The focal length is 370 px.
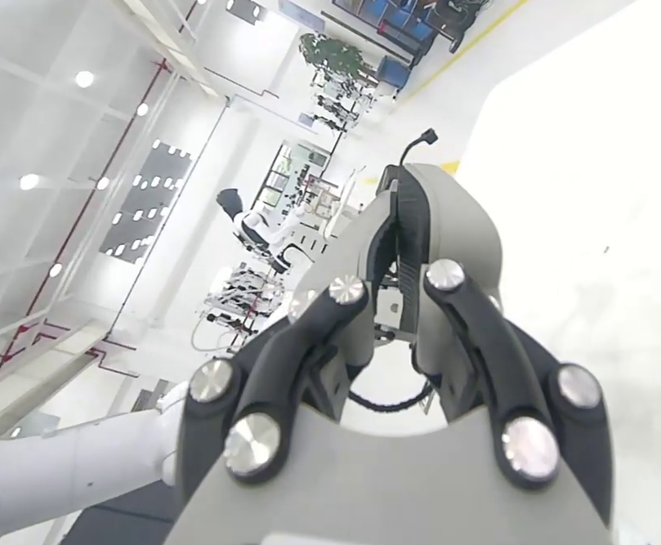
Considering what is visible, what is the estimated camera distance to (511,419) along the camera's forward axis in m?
0.06

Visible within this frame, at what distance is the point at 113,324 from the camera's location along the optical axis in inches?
299.18

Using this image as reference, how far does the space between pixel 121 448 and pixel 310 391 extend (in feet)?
1.74

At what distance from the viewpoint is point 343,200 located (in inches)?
111.45

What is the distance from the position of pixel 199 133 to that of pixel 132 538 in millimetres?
5933

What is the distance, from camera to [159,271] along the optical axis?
24.865 feet

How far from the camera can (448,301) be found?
83 mm

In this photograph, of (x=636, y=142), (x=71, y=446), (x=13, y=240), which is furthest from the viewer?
(x=13, y=240)

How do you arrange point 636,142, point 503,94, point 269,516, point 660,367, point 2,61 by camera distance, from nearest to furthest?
point 269,516 → point 660,367 → point 636,142 → point 503,94 → point 2,61

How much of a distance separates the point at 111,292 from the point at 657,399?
8.35 metres

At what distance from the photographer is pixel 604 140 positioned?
383mm

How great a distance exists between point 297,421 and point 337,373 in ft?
0.07

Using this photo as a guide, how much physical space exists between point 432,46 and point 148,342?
697.4cm

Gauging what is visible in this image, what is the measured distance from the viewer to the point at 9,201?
19.732ft

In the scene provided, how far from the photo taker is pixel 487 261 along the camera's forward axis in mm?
101

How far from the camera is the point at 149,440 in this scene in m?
0.54

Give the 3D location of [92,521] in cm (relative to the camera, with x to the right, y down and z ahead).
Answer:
(-209.9, 217.8, 448.1)

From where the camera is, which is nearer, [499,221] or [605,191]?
[605,191]

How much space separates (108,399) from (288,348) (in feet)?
27.98

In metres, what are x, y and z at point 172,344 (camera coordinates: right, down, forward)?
(-2.715, 1.136, 7.678)

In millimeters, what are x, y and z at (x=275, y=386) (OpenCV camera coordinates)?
(-9, 19, 75)

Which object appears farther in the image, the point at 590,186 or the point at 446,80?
the point at 446,80

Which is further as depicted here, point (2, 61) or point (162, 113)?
point (162, 113)
